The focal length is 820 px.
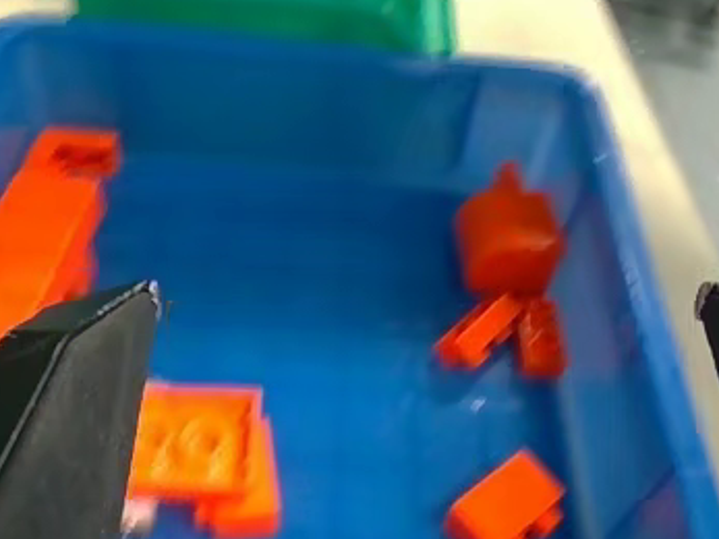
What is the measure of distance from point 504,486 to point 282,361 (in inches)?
3.31

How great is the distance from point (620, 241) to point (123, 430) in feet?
0.635

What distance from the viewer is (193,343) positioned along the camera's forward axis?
0.276 meters

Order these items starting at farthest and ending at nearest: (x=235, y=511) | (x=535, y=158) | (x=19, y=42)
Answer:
(x=535, y=158), (x=19, y=42), (x=235, y=511)

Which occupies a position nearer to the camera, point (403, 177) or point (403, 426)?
point (403, 426)

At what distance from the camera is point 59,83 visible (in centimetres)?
30.8

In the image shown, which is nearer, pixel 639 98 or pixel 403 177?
pixel 403 177

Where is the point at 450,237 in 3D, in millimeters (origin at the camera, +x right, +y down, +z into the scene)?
(36, -13, 322)

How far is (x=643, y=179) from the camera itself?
0.361m

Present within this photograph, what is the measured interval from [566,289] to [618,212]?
3.8 cm

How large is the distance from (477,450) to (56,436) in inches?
7.99

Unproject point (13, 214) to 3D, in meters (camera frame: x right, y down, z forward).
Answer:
(-0.114, -0.018, 0.270)

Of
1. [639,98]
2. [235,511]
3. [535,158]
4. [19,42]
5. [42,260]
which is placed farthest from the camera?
[639,98]

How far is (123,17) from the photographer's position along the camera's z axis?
0.308m

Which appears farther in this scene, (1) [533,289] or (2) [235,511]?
(1) [533,289]

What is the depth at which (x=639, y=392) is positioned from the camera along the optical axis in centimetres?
22.1

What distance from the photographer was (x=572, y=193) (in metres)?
0.295

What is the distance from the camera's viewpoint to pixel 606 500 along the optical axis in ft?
0.768

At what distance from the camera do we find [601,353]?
249mm

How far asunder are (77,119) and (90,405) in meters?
0.263

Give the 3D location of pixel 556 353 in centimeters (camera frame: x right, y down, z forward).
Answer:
(6.7, 2.9, 27.9)

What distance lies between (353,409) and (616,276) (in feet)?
0.304

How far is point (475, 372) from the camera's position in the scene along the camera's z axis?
0.918 ft
